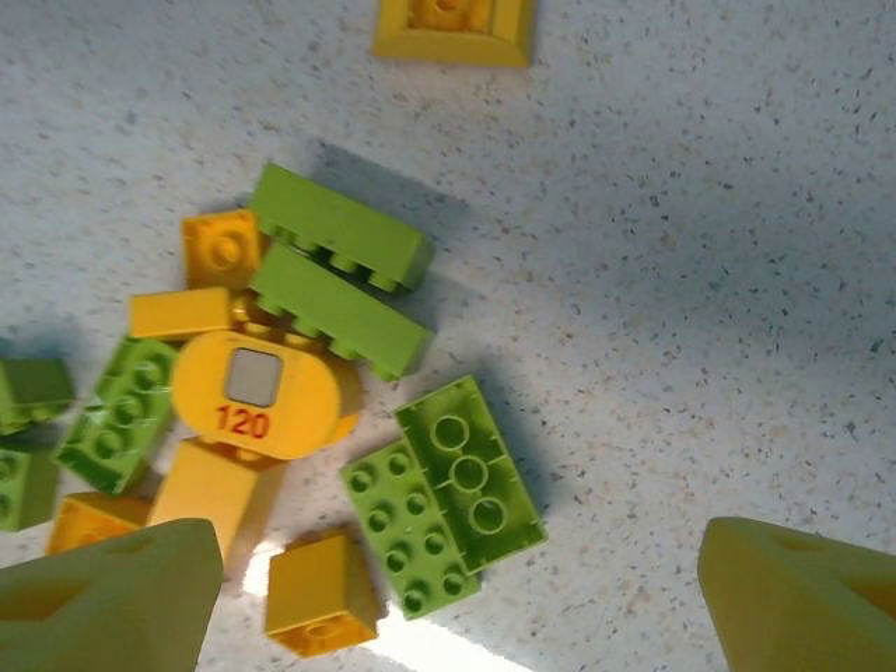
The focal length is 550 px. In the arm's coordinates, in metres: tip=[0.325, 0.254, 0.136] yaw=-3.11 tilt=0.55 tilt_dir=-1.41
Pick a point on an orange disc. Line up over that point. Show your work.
Orange disc: pixel (259, 392)
Spot straight below the gripper: (479, 463)
Offset right in the picture ≈ -0.076 m
Offset up in the picture ≈ 0.025 m
Picture right, in the arm's axes = (cos(yaw), sin(yaw)) = (cos(-3.11), sin(-3.11)) = (-1.000, -0.032)
Picture up, in the arm's axes = (-sin(yaw), cos(yaw)) = (0.032, -1.000)
Move = offset right * picture right + offset up * picture up = -0.076 * (-1.000, -0.032) + 0.025 * (0.032, -1.000) = (0.077, -0.023) m
New position = tip + move = (0.325, 0.254) + (0.077, -0.023) = (0.402, 0.231) m
Length of the move = sqrt(0.077^2 + (-0.023)^2) = 0.080 m
Lined up before moving (within 0.02 m)? 0.080 >= 0.02, so no
